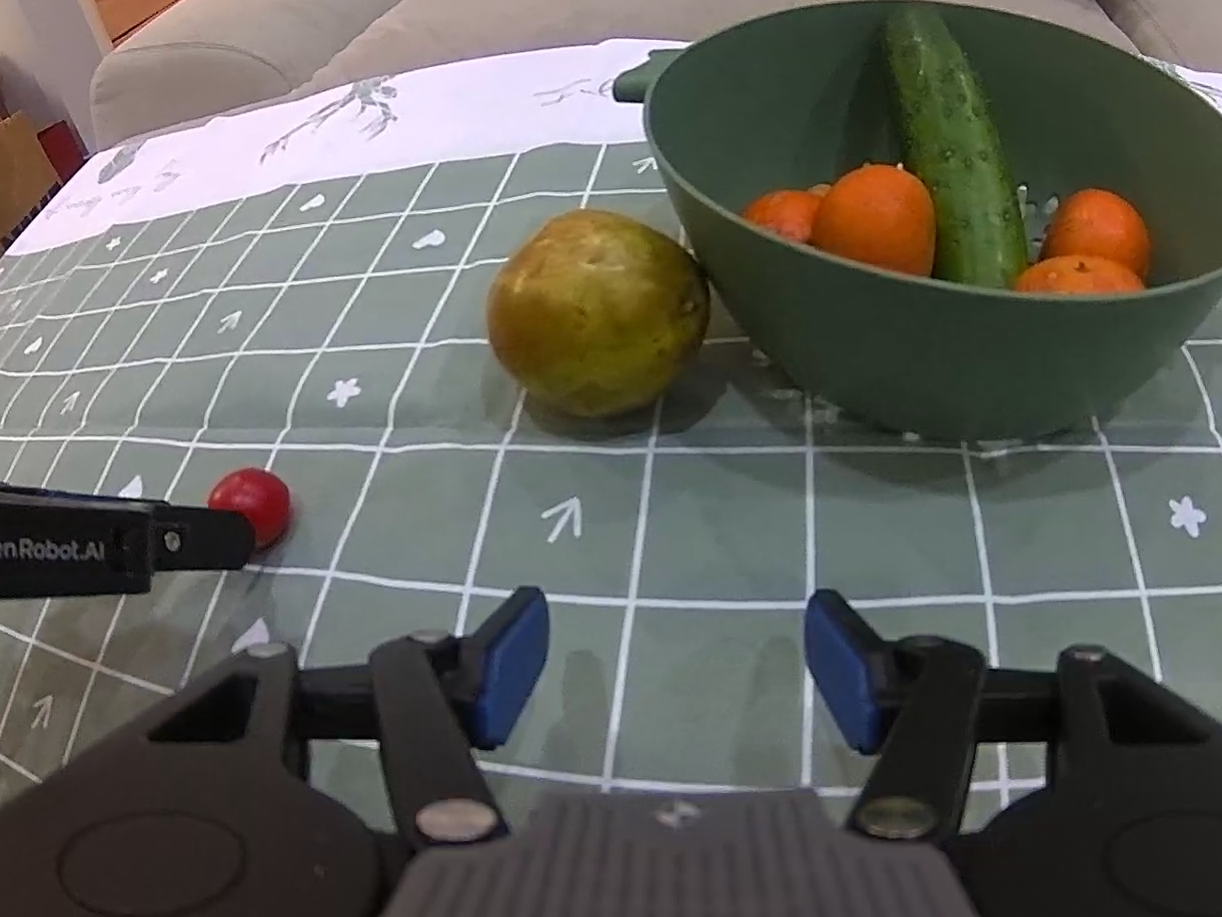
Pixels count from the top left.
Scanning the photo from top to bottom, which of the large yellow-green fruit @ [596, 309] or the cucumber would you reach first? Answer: the cucumber
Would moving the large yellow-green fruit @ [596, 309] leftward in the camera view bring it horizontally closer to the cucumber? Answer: no
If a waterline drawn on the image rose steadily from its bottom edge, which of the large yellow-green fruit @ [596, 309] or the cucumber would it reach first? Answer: the large yellow-green fruit
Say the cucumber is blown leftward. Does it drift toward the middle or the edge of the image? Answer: the middle
